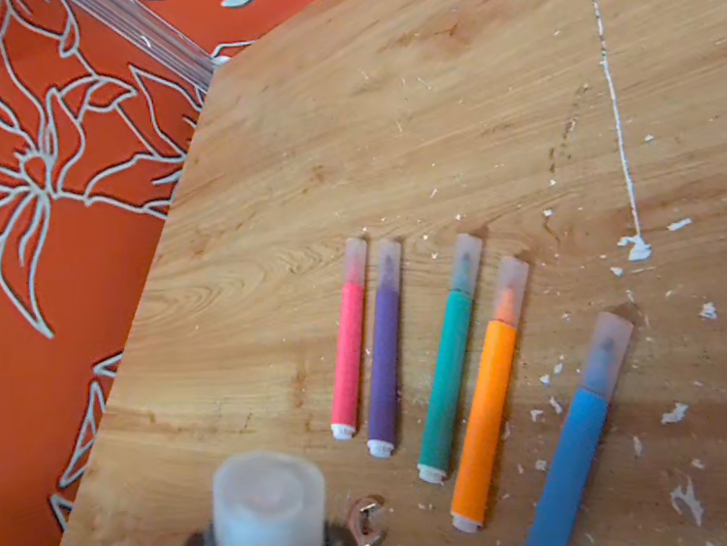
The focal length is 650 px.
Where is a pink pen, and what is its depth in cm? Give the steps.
Location: (353, 246)
Edge pixels: (343, 439), (358, 238)
Apparent span = √((358 − 343)² + (439 − 238)²) = 202 px
Actual span ≈ 13.6 cm
Depth = focal length × actual span / apparent span = 650 × 13.6 / 202 = 43.8 cm
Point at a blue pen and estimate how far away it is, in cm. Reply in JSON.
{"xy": [566, 481], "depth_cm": 29.0}
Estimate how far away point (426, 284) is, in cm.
42.2
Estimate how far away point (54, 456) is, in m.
0.714
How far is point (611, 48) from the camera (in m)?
0.388
